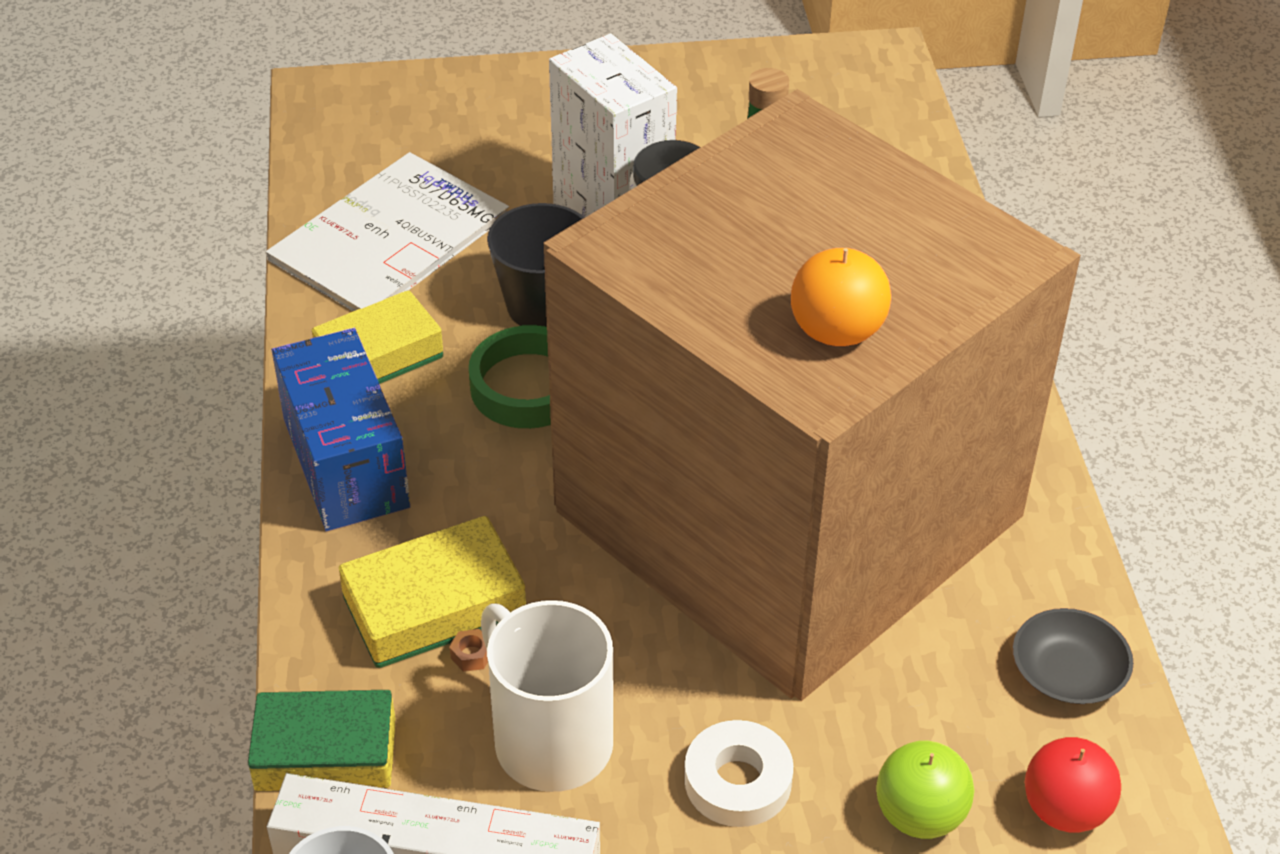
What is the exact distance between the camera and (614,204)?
4.308 ft

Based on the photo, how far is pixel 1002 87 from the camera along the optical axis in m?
3.025

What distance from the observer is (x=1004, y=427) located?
134.4cm

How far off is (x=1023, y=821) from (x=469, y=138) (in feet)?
2.740

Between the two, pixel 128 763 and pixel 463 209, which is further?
pixel 128 763

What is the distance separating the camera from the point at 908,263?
4.177 feet

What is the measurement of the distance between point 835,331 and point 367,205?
0.641m

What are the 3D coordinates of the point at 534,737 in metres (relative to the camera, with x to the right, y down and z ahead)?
(-0.068, 0.200, 1.250)

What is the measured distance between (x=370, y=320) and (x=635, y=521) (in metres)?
0.320

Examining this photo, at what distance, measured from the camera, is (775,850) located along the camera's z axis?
1262 mm

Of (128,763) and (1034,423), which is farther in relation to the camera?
(128,763)

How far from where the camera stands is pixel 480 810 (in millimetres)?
1234

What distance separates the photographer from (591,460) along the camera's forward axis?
4.538ft

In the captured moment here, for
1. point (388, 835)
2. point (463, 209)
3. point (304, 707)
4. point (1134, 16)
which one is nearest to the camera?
point (388, 835)

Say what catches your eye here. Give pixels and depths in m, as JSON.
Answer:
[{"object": "box", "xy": [341, 429], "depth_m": 1.416}]

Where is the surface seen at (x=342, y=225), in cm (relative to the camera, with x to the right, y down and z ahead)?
(-25.7, -17.4, 168.2)

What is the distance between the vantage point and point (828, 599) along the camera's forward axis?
4.211ft

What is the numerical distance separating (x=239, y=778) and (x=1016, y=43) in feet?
5.528
